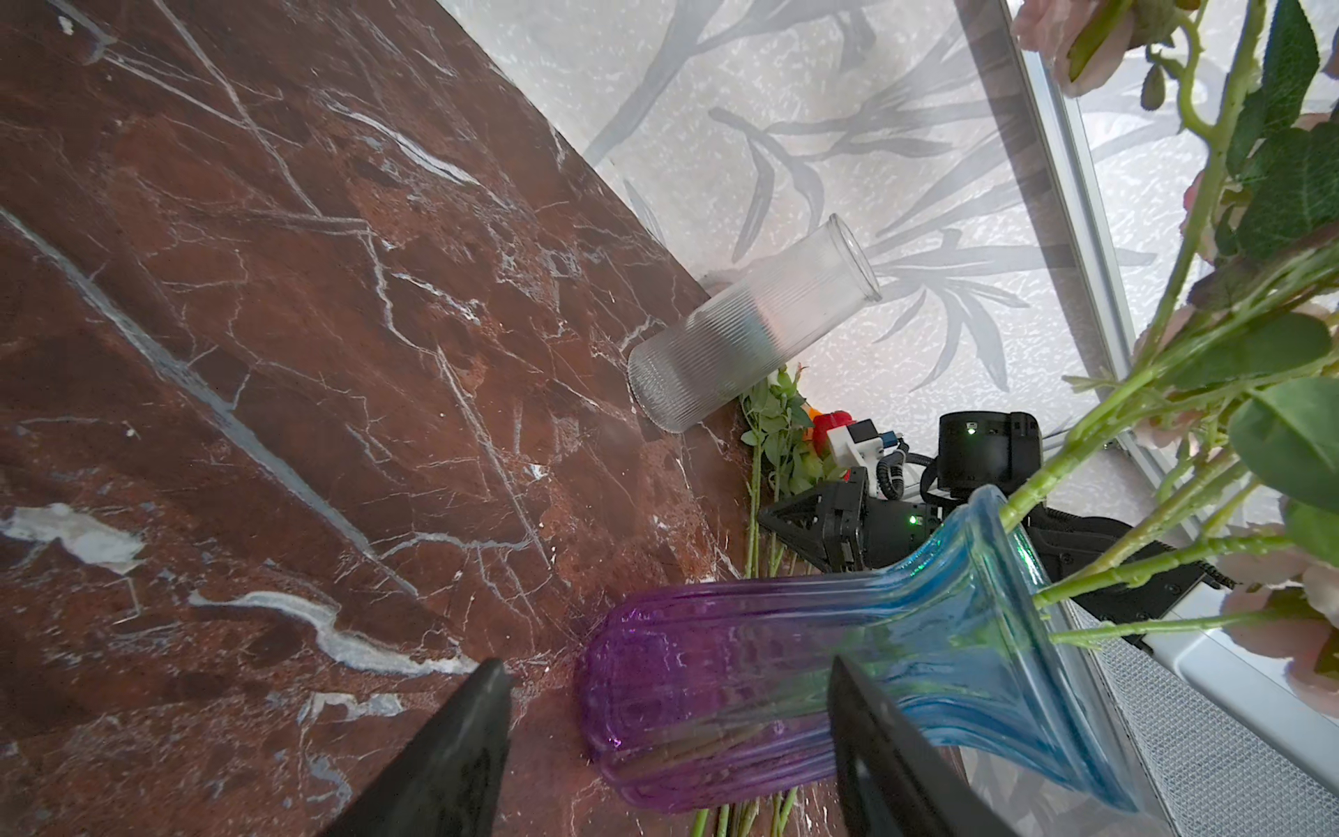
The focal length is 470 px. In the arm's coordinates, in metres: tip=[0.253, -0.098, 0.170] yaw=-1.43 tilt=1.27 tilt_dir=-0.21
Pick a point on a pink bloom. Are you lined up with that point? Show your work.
Pink bloom: at (1043, 33)
Spot straight below the gripper: (344, 745)
Offset right in the picture ≈ 0.078 m
Offset up in the picture ≈ 0.223 m
Picture right, in the arm's axes = (cos(yaw), sin(yaw)) = (cos(-1.43), sin(-1.43)) = (0.140, -0.990)
Picture up, in the arm's axes = (-sin(yaw), cos(yaw)) = (0.990, 0.140)
Move = offset right × picture right + offset up × picture up = 0.078 × (0.140, -0.990) + 0.223 × (0.990, 0.140) = (0.232, -0.046) m
Goal = tip + move = (0.253, -0.098) + (0.232, -0.046) = (0.485, -0.144) m
Distance to move = √(0.232² + (-0.046)²) = 0.237 m
Lined up (within 0.02 m)? 0.237 ≥ 0.02, so no
